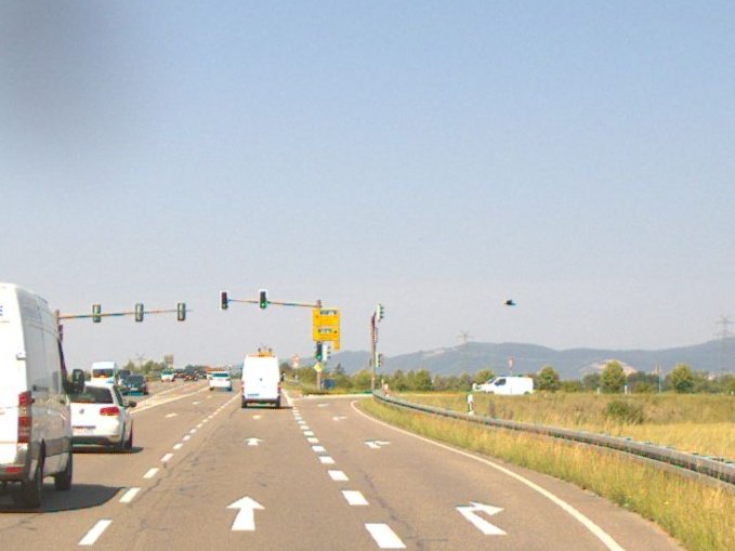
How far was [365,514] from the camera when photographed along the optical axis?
20.6 meters

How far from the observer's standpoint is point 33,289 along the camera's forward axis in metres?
21.8

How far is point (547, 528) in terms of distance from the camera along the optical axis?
19.1 meters

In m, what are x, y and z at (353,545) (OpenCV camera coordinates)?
(-0.14, 2.49, 16.83)

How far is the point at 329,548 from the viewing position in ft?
54.3

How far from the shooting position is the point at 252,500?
2267 centimetres

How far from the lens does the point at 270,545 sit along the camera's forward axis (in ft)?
54.6

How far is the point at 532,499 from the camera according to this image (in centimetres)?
2379

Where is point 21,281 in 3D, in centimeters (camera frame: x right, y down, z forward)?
(-418, 8, 2105)

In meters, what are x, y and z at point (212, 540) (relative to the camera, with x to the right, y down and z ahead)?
(-1.52, 2.48, 17.03)

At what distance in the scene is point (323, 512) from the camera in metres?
21.0

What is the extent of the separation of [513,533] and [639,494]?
16.1ft

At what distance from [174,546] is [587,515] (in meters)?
6.24

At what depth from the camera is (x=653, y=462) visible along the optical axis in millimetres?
22357
